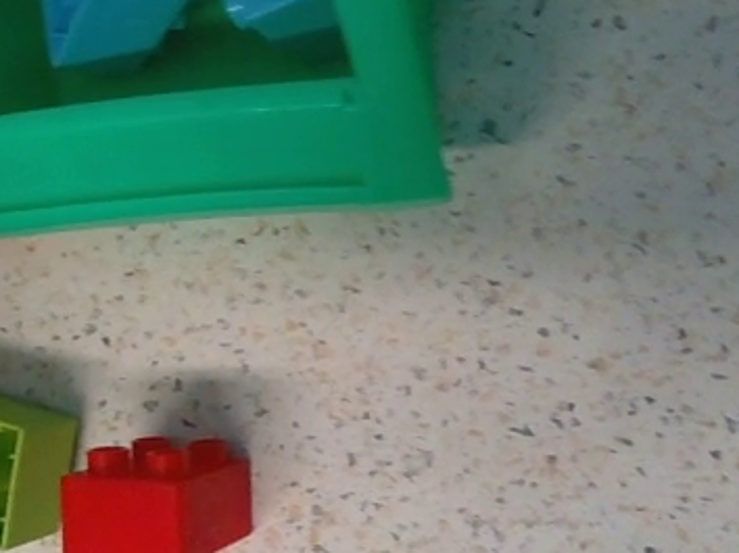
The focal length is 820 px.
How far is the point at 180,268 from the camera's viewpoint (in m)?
0.214

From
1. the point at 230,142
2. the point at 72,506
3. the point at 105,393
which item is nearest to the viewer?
the point at 230,142

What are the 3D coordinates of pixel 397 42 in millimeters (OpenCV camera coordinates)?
(5, -38, 137)

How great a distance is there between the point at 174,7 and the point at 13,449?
11.5cm

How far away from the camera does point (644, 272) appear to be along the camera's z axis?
173 mm

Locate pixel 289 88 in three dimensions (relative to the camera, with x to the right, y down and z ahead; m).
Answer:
(-0.014, -0.034, 0.155)

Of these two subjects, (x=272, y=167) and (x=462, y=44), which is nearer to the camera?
(x=272, y=167)

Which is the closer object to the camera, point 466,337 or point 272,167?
point 272,167

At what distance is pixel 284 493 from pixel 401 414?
3.7 cm

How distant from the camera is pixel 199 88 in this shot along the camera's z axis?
8.19 inches

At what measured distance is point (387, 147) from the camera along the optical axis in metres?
0.153

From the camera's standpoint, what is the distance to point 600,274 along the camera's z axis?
6.93 inches

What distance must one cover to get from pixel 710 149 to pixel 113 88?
0.145m

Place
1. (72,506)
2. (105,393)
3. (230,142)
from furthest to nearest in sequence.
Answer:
(105,393), (72,506), (230,142)

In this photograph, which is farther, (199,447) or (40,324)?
(40,324)

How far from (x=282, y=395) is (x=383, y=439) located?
2.8cm

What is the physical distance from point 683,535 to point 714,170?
78 mm

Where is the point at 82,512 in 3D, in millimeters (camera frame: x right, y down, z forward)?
(-64, 53, 183)

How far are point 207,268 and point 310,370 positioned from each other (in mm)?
38

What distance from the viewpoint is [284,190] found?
0.166 metres

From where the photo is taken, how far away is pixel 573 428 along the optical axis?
17.6cm

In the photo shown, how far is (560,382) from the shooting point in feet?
0.583

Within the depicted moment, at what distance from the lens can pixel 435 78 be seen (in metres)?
0.192
